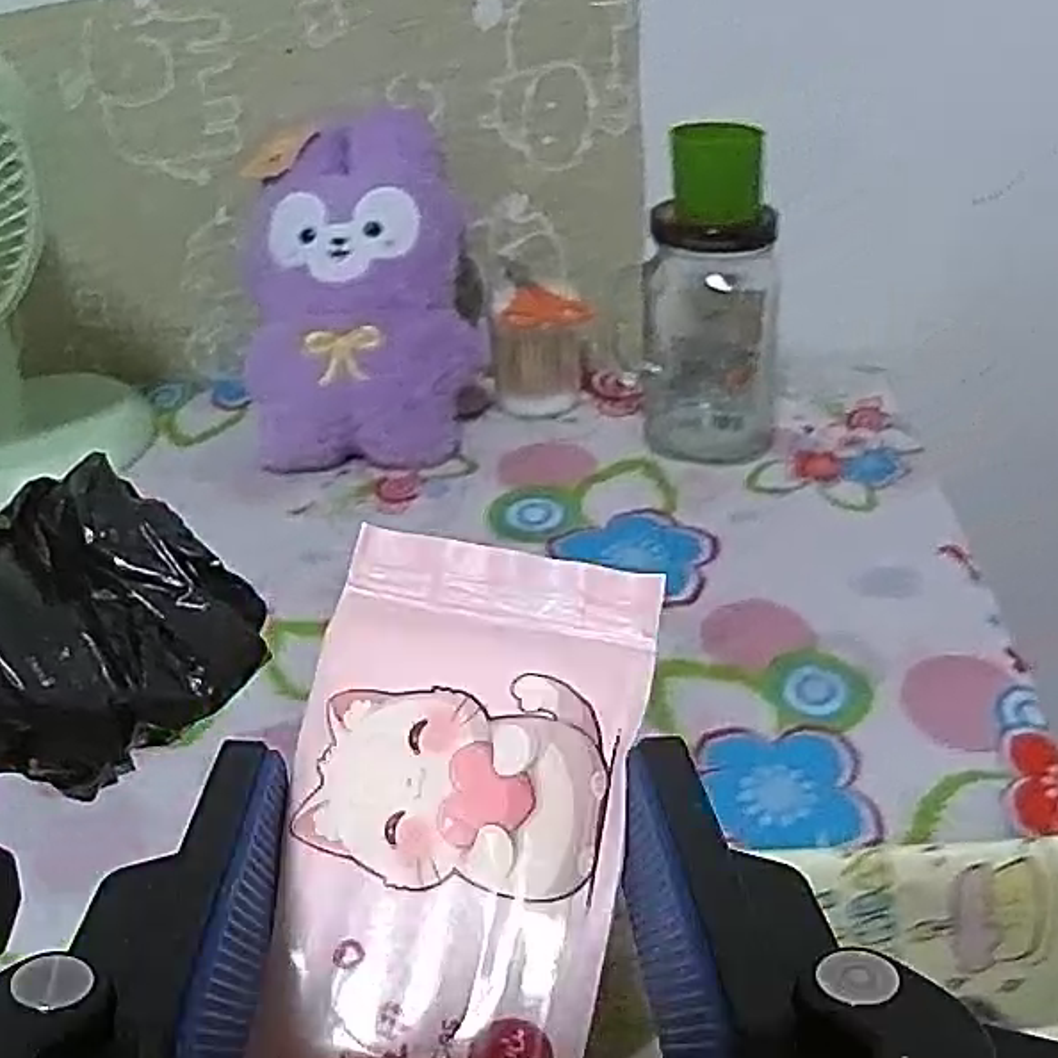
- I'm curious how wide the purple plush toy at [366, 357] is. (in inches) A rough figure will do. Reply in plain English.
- The real-world width of the purple plush toy at [366, 357] is close to 5 in.
